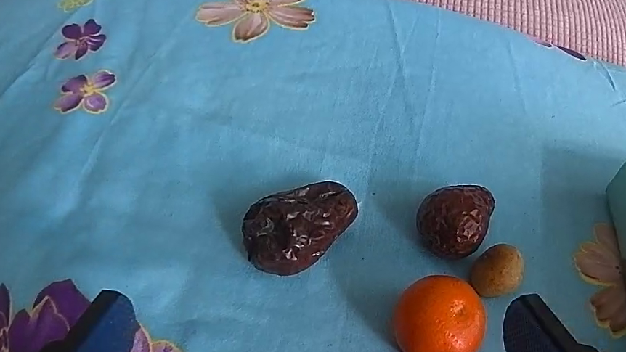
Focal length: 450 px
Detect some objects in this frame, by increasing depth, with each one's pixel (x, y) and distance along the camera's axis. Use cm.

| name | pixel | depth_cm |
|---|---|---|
| dried red date | [285, 233] | 17.8 |
| brown longan | [499, 271] | 18.0 |
| dried red date | [453, 222] | 18.6 |

